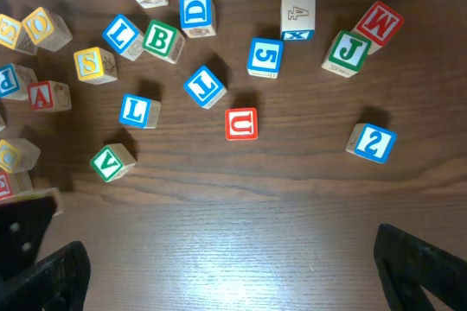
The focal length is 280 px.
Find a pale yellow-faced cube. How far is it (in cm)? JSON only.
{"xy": [45, 26], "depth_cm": 29.4}
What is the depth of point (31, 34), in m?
0.298
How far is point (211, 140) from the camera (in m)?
0.308
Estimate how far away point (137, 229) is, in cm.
33.1
